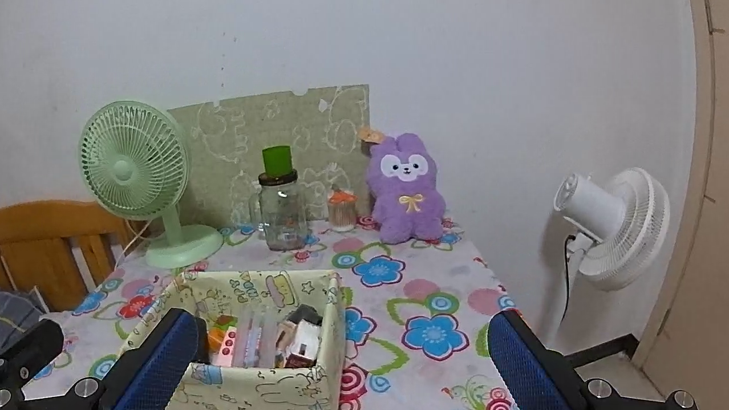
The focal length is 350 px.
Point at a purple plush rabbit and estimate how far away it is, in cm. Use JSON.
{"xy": [406, 190], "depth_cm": 62.6}
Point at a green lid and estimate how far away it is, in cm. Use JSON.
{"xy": [277, 161], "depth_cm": 59.8}
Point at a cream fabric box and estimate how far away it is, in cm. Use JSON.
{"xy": [258, 396], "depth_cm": 24.9}
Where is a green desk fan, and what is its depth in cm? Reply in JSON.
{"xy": [136, 166], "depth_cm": 49.2}
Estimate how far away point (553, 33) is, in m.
0.624
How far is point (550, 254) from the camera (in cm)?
82.6
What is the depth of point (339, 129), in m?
0.709
